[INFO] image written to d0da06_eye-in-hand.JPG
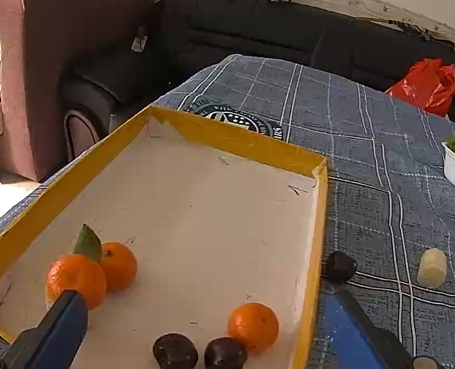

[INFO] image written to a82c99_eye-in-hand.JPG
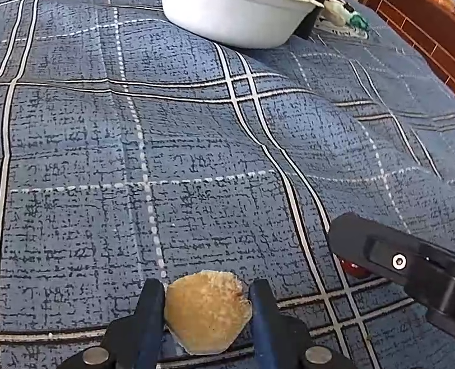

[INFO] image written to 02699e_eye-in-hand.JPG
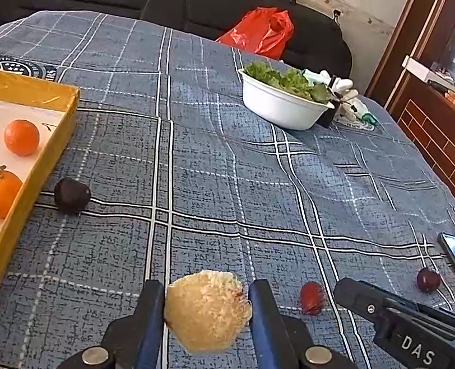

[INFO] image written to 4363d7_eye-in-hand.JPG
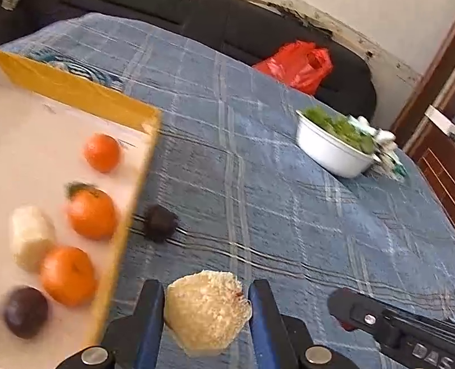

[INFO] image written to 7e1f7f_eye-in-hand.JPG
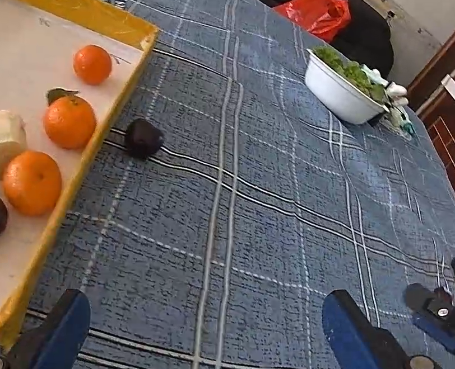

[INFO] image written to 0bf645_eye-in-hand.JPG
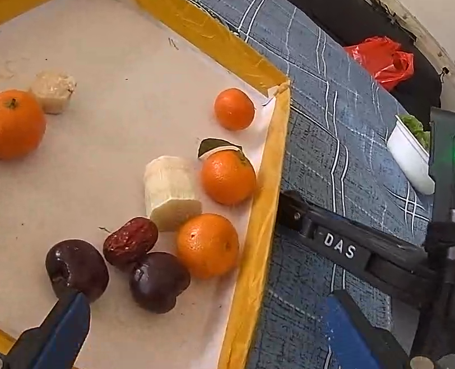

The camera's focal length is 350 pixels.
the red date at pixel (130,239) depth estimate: 15.9 centimetres
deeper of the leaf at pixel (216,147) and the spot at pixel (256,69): The spot at pixel (256,69)
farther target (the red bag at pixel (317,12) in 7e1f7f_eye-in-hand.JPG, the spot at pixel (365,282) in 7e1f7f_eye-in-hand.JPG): The red bag at pixel (317,12) in 7e1f7f_eye-in-hand.JPG
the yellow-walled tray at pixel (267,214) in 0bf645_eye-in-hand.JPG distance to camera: 20.2 centimetres
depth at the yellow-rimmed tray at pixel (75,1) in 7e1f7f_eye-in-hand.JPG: 29.7 centimetres
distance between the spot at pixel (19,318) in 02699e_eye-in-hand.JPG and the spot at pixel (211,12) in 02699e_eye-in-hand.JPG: 156.1 centimetres
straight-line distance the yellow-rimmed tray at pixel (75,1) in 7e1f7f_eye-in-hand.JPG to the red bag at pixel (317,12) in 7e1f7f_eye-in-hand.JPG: 101.0 centimetres
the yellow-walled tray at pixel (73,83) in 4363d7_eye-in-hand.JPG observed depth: 33.9 centimetres
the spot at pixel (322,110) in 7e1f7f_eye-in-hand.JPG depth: 44.7 centimetres
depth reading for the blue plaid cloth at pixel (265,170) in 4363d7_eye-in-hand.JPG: 42.4 centimetres
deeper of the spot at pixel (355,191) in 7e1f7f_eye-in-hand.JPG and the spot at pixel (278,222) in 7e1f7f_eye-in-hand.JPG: The spot at pixel (355,191) in 7e1f7f_eye-in-hand.JPG
